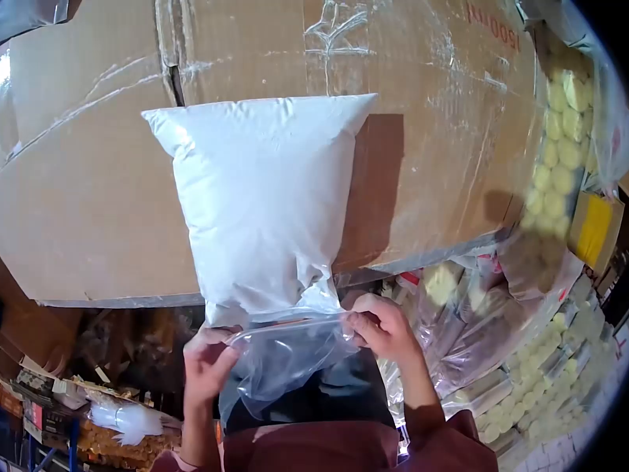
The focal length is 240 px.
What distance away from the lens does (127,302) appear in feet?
0.86

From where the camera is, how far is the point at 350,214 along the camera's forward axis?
0.25 m

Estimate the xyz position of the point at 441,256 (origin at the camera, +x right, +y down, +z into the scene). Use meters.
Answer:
(0.206, 0.032, 0.351)

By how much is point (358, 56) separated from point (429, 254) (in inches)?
11.14

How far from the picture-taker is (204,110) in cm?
12.5

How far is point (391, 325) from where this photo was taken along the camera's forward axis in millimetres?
266

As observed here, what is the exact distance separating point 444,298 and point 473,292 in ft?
0.69

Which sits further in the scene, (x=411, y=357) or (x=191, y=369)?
(x=411, y=357)

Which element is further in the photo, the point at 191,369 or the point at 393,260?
the point at 393,260

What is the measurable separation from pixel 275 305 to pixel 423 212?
20.9 cm

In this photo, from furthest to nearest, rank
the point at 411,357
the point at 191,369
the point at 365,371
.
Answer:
1. the point at 365,371
2. the point at 411,357
3. the point at 191,369

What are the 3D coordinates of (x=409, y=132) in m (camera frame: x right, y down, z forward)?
(0.096, -0.100, 0.210)

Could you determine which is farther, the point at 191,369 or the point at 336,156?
the point at 191,369

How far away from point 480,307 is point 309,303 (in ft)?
2.12

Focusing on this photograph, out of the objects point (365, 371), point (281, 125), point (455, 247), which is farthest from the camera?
point (365, 371)

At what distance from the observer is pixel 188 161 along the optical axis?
0.13m

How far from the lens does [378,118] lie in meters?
0.20

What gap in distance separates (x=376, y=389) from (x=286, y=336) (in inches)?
10.65

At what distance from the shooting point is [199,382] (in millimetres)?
233

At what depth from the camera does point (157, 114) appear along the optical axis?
0.12 metres

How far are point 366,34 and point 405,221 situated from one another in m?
0.21

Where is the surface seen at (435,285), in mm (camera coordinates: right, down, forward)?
(479, 191, 849)

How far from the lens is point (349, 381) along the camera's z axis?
0.41 m
